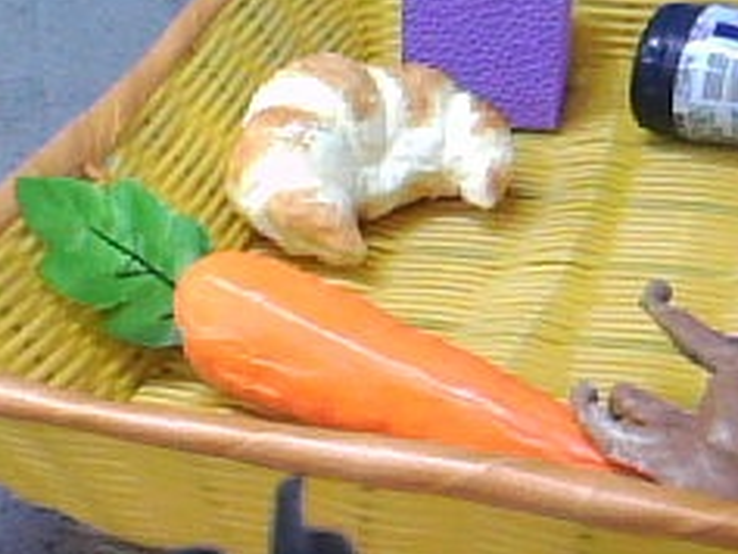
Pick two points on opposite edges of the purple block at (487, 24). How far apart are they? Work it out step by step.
True size ~ 6.2 cm
Opposite edges: (401, 18), (572, 30)
Size in the image = sqrt((572 - 401)**2 + (30 - 18)**2) = 171 px
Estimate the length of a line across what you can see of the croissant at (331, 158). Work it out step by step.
True size ~ 9.5 cm
Opposite edges: (234, 147), (509, 178)
Size in the image = sqrt((509 - 234)**2 + (178 - 147)**2) = 277 px
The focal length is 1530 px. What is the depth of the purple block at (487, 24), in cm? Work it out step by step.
Depth = focal length * true size / size in the image = 1530 * 6.2 / 171 = 55.5 cm
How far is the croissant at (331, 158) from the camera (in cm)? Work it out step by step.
Depth = focal length * true size / size in the image = 1530 * 9.5 / 277 = 52.5 cm
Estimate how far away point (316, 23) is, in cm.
61.5
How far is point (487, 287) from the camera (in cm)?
49.8
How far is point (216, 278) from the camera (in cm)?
42.7
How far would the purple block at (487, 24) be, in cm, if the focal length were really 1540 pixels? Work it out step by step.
Depth = focal length * true size / size in the image = 1540 * 6.2 / 171 = 55.8 cm
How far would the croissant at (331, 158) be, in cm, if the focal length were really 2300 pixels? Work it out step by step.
Depth = focal length * true size / size in the image = 2300 * 9.5 / 277 = 78.9 cm
